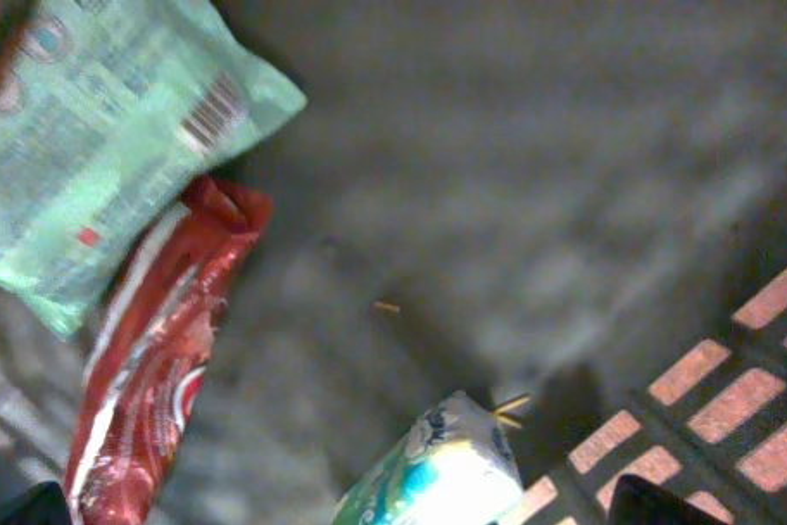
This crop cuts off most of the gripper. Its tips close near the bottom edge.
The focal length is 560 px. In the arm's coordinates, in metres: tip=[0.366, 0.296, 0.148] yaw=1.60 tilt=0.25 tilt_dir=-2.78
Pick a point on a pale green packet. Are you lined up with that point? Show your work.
Pale green packet: pixel (137, 101)
Going straight down, the gripper lands at: (367, 329)
Gap right in the picture ≈ -0.069 m
Gap up in the picture ≈ 0.079 m
Picture right, in the arm's axes = (cos(yaw), sin(yaw)) = (cos(1.60), sin(1.60)) = (-0.029, 1.000)
Picture up, in the arm's axes = (-sin(yaw), cos(yaw)) = (-1.000, -0.029)
Move = gap right × picture right + gap up × picture up = -0.069 × (-0.029, 1.000) + 0.079 × (-1.000, -0.029) = (-0.077, -0.071) m
New position = tip + move = (0.366, 0.296) + (-0.077, -0.071) = (0.289, 0.225) m
Length of the move = √((-0.077)² + (-0.071)²) = 0.105 m
Lined up (within 0.02 m)? 0.105 ≥ 0.02, so no
